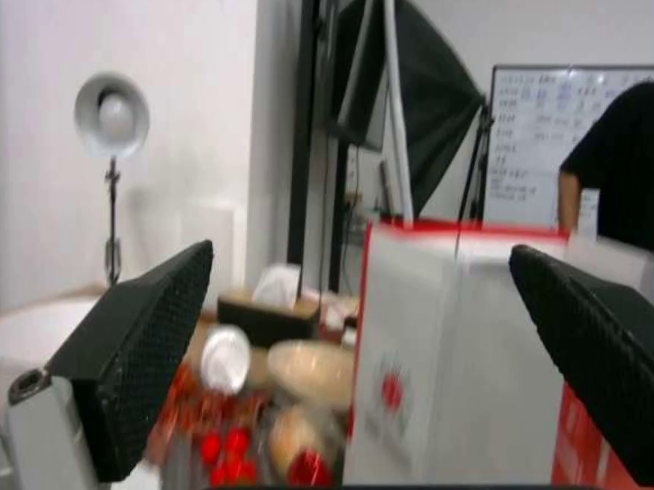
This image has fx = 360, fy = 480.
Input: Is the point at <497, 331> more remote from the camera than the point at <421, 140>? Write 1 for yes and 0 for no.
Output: 0
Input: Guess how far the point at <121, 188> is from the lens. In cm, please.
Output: 100.2cm
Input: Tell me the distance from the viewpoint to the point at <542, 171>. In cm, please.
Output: 225.7cm
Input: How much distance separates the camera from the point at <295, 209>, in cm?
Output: 100.1cm
